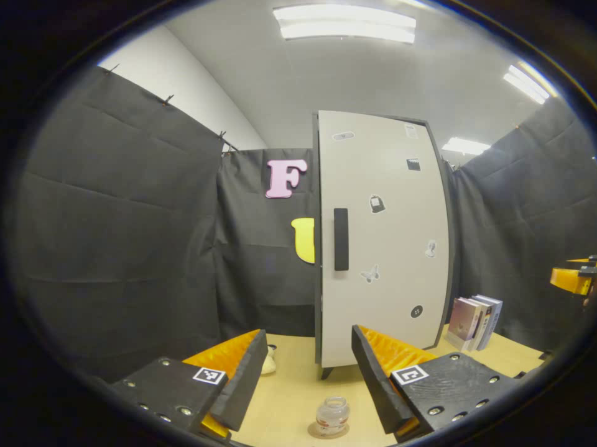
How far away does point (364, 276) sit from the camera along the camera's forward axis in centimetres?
40.8

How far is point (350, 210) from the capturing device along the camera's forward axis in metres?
0.436

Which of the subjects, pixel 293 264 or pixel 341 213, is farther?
pixel 293 264

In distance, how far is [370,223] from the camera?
0.433 m

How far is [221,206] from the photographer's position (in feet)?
4.039

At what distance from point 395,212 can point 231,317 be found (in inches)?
43.35

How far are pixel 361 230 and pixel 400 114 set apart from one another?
276.5cm

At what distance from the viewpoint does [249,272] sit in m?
1.077

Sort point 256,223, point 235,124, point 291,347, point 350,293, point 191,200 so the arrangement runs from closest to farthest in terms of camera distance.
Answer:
point 350,293 → point 291,347 → point 191,200 → point 256,223 → point 235,124

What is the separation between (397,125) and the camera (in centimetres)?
47.0

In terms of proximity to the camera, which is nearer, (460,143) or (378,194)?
(378,194)

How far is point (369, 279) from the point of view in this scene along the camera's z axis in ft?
1.336

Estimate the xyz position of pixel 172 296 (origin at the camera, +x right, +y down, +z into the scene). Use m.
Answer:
(-0.616, 0.397, 0.763)

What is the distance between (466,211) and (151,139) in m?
2.034

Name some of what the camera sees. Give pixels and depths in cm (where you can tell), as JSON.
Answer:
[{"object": "small clear bottle", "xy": [333, 413]}, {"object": "black handle", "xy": [341, 239], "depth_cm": 39.9}, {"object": "round coaster", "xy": [313, 431]}, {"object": "tall cabinet", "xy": [384, 236], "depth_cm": 42.7}]

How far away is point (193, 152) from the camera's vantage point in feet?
3.513

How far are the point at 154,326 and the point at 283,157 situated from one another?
1.487 metres

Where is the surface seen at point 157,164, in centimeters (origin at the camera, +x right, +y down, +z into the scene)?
(-73.1, -34.9, 79.5)
